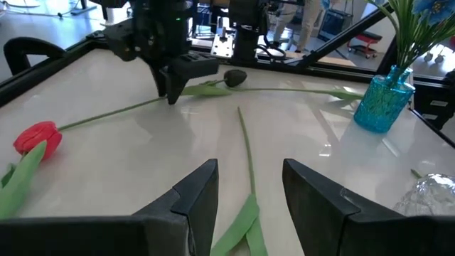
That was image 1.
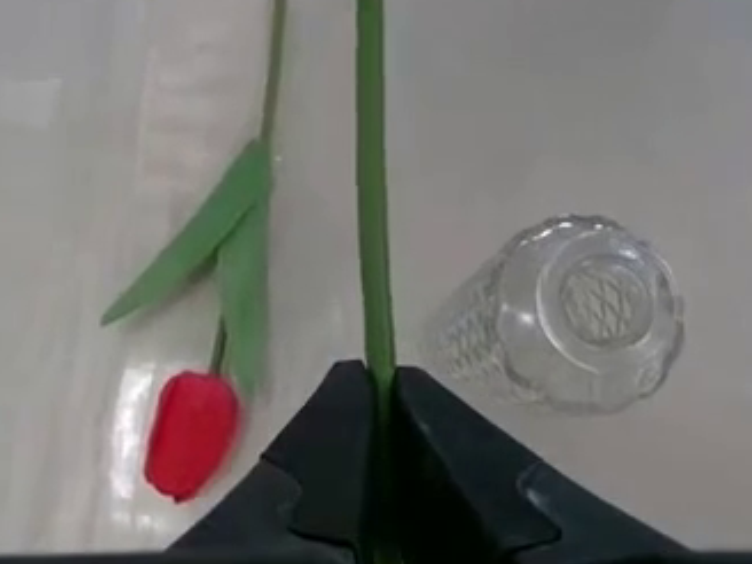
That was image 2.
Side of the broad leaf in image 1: left.
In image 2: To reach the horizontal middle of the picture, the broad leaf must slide right.
